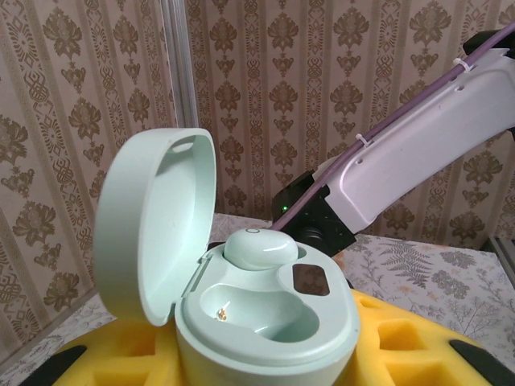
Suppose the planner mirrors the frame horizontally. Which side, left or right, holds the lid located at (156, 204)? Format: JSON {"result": "right"}
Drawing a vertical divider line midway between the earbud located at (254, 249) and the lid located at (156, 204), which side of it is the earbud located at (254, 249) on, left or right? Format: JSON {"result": "right"}
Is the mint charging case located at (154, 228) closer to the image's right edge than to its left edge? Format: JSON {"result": "no"}
